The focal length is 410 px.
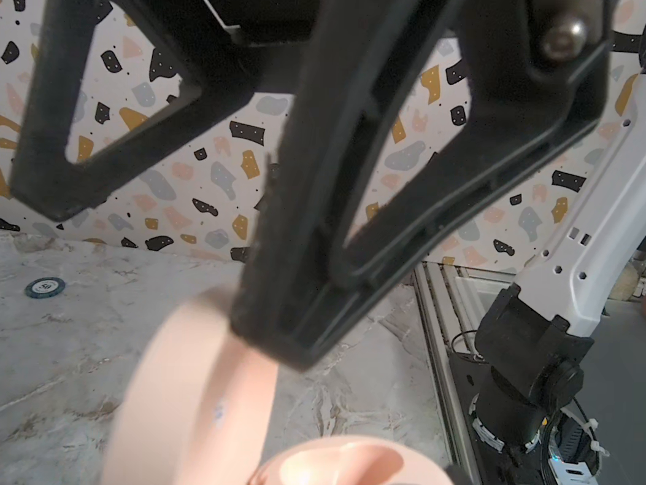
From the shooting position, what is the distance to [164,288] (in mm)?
563

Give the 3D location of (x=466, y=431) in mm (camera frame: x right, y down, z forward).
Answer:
(148, 183, 408)

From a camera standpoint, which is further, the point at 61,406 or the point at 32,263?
the point at 32,263

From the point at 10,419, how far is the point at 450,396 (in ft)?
1.393

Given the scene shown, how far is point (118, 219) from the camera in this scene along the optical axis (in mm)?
706

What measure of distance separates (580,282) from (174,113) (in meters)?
0.317

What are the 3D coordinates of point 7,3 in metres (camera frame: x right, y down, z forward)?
(-0.409, -0.291, 0.580)

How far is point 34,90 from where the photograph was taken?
108 mm

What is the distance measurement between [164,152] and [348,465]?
0.339 feet

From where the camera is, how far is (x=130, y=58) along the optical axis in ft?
1.980

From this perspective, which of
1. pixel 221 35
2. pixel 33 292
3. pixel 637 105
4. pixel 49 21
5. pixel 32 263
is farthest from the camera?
pixel 32 263

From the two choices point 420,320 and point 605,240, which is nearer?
point 605,240

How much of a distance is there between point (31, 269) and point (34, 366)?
0.590 feet

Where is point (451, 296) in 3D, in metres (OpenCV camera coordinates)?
(0.201, 0.080, 0.624)

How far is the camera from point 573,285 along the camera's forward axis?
0.318 meters

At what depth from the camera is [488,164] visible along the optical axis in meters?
0.074

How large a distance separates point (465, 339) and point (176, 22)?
0.502 m

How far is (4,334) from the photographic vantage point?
46.3 cm

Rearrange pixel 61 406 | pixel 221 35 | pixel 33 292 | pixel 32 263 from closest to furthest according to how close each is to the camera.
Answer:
1. pixel 221 35
2. pixel 61 406
3. pixel 33 292
4. pixel 32 263

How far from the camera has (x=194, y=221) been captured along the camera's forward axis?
701 millimetres

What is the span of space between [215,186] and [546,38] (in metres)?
0.638

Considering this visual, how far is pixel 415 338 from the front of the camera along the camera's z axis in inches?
20.98

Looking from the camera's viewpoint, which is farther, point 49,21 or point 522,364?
point 522,364
